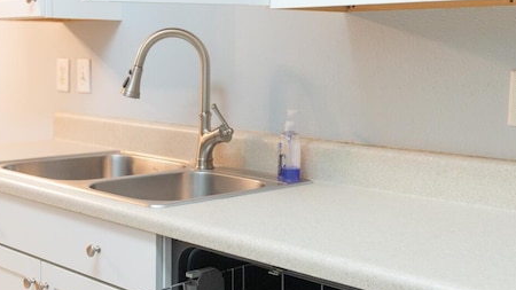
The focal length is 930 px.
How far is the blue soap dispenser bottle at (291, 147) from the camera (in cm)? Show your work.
Edge pixels: (289, 111), (289, 184)
Real size ~ 17.7 cm
Size in pixels = 184 - 111 = 73 px
Depth = focal length * real size / size in pixels = 930 * 17.7 / 73 = 225.5 cm
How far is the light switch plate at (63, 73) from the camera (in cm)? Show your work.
Edge pixels: (63, 58), (63, 92)
Real size ~ 12.1 cm
Size in pixels = 92 - 58 = 34 px
Depth = focal length * real size / size in pixels = 930 * 12.1 / 34 = 331.0 cm
